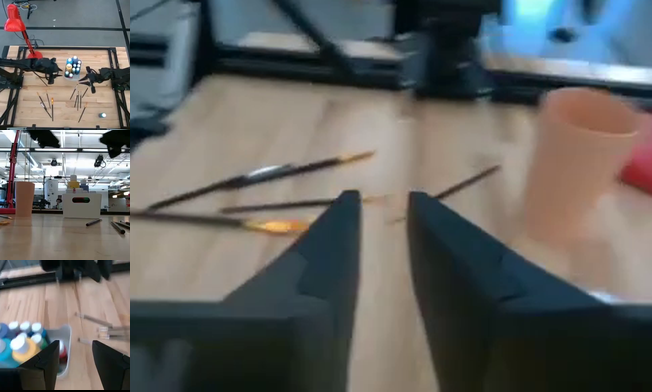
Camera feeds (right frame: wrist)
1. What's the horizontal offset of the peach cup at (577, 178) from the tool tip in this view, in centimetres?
Around 17.6 cm to the right.
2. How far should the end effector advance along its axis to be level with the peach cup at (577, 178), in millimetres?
229 mm more.
